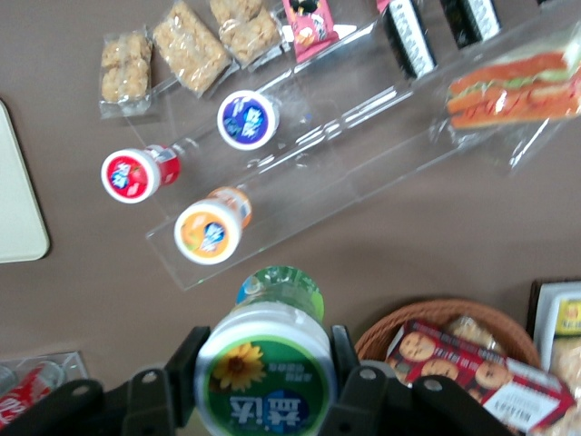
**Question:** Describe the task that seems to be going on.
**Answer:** A gripper seems to be picking up or moving a container with a sunflower on its lid among packaged snacks.

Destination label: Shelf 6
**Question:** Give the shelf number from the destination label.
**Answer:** Shelf 6

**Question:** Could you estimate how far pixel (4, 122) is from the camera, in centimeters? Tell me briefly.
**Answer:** The distance between the lens and pixel (4, 122) is 51.6 centimeters.

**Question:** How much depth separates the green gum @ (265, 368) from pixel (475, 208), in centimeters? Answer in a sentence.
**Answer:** The depth of pixel (475, 208) exceeds that of the green gum @ (265, 368) by 38.8 centimeters.

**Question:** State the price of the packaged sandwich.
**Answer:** Can't tell from the photo

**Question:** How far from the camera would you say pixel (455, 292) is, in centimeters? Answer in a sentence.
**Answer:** The distance from the camera to pixel (455, 292) comes out to 55.0 centimeters.

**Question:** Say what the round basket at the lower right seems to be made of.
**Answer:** Woven wicker

